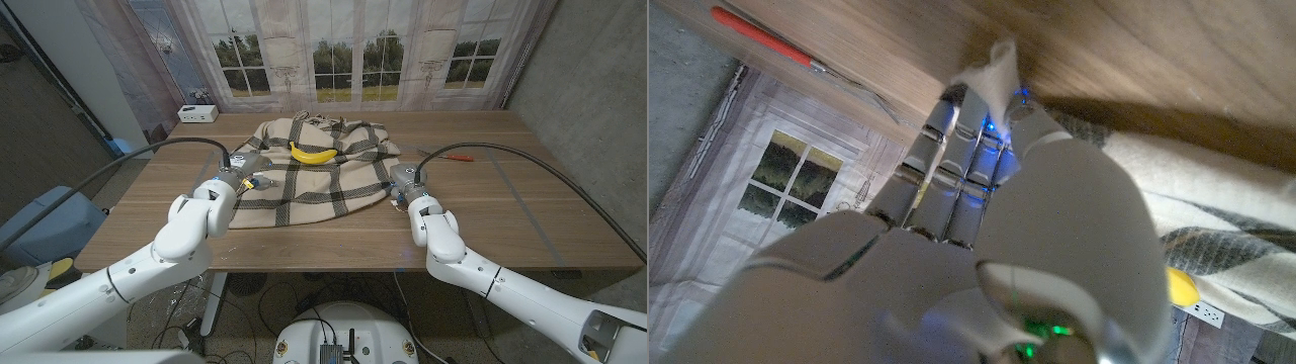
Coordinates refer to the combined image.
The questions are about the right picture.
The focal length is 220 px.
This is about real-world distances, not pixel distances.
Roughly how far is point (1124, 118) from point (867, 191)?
576 millimetres

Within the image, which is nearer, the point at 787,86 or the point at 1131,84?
the point at 1131,84

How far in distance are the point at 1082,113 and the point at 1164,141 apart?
1.59 inches

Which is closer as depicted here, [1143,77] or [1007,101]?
[1143,77]

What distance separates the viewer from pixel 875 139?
1.881ft

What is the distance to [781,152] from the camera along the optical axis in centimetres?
54.4

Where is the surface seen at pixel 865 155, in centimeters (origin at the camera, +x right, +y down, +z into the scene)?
(-28.1, -8.1, 57.0)

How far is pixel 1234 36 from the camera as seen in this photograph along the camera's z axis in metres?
0.06

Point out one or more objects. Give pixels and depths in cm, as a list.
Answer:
- red-handled fork [801, 55]: 23.9 cm

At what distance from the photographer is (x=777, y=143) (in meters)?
0.54

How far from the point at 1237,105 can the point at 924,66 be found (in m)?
0.15

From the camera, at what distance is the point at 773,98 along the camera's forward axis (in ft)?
1.76

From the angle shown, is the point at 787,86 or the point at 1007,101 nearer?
the point at 1007,101

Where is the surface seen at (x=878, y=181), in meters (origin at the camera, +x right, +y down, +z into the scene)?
(-0.251, -0.019, 0.571)

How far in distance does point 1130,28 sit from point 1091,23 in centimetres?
1.1

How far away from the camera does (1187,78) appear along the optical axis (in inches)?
2.98

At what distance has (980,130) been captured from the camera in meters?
0.13

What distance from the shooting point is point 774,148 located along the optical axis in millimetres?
541
